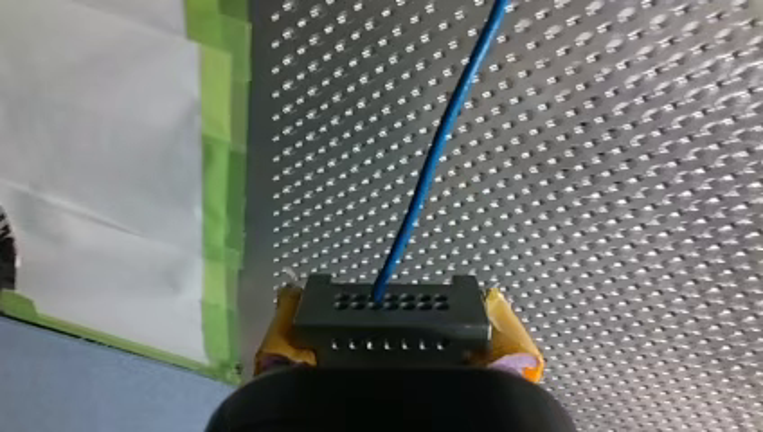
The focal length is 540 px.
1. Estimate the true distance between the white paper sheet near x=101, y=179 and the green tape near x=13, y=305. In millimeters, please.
Approx. 316 mm
